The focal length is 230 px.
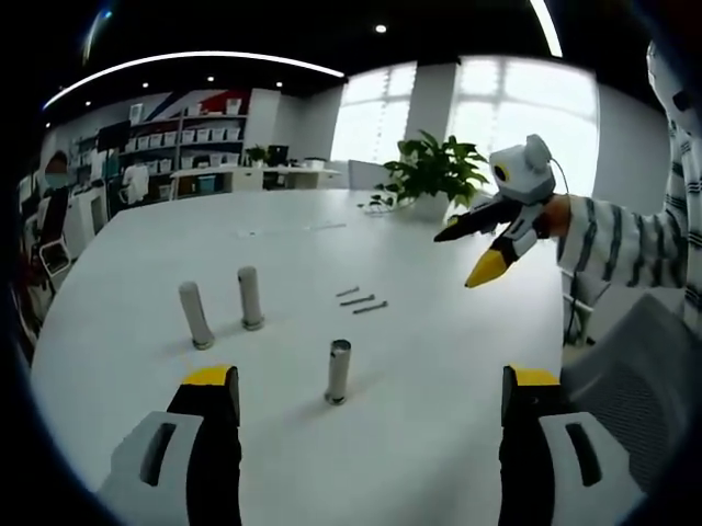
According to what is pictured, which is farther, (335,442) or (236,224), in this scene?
(236,224)

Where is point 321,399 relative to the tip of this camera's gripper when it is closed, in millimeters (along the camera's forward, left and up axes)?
(49, 39, -49)

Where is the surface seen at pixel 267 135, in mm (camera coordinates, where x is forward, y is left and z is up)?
(4426, 2311, 3101)

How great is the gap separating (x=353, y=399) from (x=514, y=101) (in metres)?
2.869

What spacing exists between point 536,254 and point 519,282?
49.1 centimetres

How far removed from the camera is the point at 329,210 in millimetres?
750

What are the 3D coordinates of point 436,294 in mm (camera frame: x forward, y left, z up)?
(353, -111, -42)

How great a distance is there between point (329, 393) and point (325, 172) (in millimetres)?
3363

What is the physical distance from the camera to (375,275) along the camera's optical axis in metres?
0.378

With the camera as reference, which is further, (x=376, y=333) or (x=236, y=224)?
(x=236, y=224)

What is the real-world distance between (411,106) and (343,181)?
1618 mm

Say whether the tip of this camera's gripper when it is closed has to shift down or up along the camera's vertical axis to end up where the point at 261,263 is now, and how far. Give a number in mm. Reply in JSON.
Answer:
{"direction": "up", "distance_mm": 65}

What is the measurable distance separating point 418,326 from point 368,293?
0.088m

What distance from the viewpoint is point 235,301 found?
25.2cm

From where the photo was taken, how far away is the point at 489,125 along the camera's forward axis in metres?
1.927

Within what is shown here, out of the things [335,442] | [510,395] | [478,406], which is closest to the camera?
[510,395]

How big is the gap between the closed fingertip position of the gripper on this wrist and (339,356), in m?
0.031

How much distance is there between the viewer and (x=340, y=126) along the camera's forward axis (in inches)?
150.13

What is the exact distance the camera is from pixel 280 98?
13.881 feet

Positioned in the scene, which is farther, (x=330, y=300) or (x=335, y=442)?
(x=330, y=300)

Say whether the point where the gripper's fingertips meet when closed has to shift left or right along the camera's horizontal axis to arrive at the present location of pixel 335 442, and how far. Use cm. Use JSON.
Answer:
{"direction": "left", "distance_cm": 2.6}

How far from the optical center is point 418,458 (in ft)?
0.407

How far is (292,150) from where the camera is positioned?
16.608 feet

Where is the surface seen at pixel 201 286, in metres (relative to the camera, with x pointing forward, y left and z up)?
(0.261, 0.228, -0.026)

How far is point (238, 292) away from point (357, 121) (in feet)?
13.570

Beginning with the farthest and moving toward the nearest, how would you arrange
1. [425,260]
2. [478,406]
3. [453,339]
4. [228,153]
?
[228,153], [425,260], [453,339], [478,406]

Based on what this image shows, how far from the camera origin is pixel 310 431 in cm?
13.6
